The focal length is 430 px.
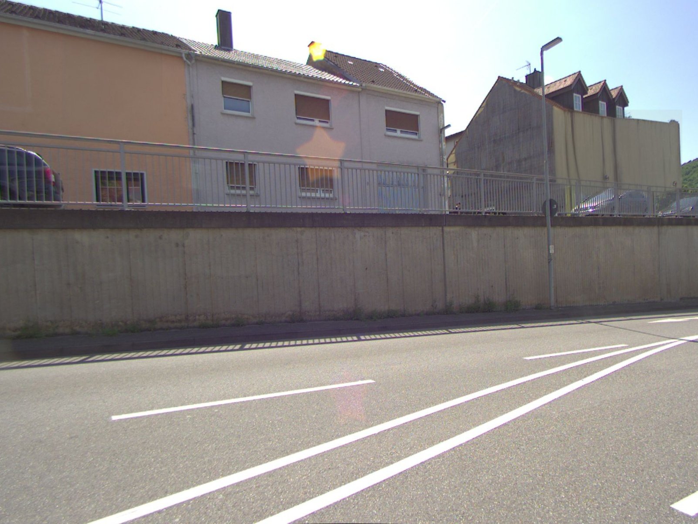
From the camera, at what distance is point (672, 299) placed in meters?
17.4

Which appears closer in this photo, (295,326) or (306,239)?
(295,326)

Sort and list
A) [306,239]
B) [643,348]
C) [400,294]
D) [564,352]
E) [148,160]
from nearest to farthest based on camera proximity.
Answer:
[564,352]
[643,348]
[306,239]
[400,294]
[148,160]

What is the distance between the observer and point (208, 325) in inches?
348

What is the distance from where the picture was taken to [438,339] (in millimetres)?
8298

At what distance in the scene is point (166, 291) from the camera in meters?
8.64

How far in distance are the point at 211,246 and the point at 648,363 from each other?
8.09 meters

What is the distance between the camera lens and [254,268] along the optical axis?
31.3ft

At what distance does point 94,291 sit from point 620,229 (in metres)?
17.9

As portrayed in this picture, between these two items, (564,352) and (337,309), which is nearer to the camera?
(564,352)

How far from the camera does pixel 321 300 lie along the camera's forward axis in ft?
33.9

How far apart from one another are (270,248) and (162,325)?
2722 mm

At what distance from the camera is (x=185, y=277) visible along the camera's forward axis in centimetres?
882

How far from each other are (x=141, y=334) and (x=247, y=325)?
6.77 ft

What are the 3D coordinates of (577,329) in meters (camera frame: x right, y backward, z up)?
(5.25, -9.82, -1.49)

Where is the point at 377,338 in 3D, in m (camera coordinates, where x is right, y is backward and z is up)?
(0.55, -8.43, -1.44)

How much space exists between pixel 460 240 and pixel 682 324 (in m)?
5.95

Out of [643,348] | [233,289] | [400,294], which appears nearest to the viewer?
[643,348]

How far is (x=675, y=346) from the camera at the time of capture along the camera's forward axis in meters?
7.91

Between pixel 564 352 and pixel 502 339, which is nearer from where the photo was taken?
pixel 564 352

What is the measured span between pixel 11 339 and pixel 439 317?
28.3ft

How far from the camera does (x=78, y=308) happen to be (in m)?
7.90

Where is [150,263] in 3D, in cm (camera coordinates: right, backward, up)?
(-392, -850, -3)
